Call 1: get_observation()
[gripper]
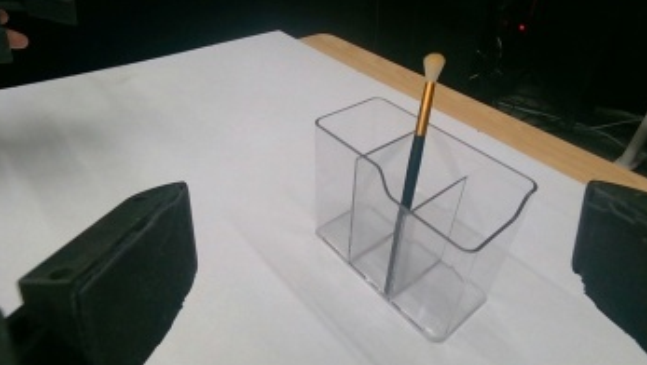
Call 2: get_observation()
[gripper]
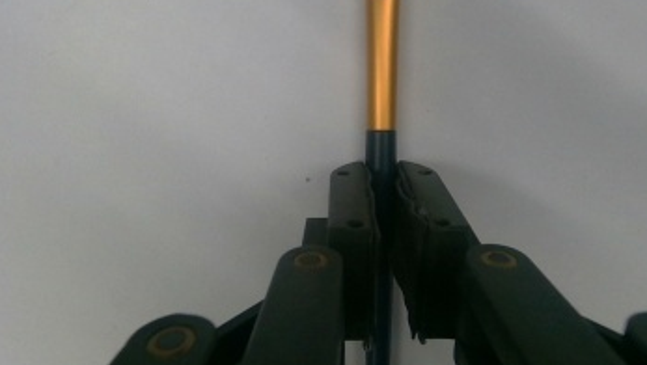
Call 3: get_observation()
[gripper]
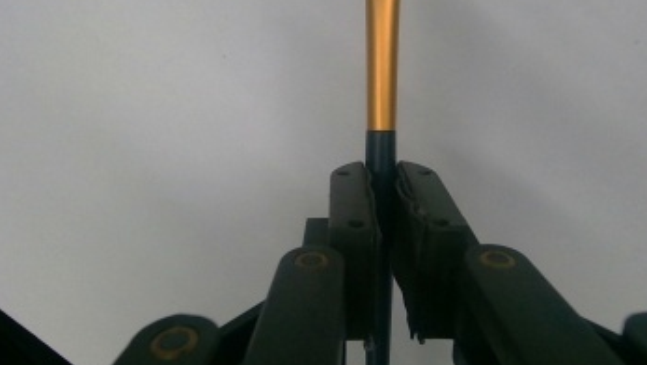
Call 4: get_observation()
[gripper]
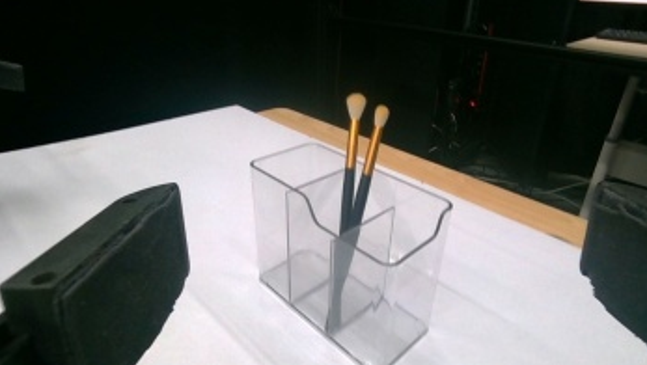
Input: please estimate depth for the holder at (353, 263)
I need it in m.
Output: Looks like 0.226 m.
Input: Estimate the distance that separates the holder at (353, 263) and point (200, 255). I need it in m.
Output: About 0.177 m apart.
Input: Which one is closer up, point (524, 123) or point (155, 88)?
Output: Point (155, 88) sits closer.
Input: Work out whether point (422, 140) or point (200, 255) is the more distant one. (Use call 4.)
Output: Point (422, 140), I'd say.
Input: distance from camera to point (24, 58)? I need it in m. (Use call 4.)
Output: I'd say 1.034 m.
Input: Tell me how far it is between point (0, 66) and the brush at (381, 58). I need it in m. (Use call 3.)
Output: Close to 0.149 m.
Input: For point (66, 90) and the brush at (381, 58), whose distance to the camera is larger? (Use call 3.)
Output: That's point (66, 90).
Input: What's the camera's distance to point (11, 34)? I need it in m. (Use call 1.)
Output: It's 0.371 m away.
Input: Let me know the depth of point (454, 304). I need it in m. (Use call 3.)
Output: Somewhere near 0.072 m.
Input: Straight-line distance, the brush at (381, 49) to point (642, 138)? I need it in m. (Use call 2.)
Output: It comes to 0.073 m.
